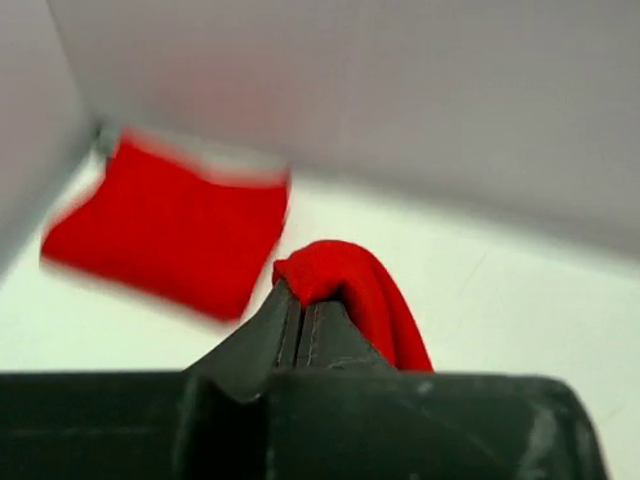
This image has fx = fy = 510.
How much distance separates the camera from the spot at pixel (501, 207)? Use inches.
27.3
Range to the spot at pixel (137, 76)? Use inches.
26.2
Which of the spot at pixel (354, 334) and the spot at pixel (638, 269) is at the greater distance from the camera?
spot at pixel (638, 269)
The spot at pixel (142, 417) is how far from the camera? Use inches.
1.3
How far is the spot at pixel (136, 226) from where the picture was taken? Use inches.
24.0
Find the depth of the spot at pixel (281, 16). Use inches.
21.5
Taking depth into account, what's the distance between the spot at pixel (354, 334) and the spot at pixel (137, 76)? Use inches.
26.0
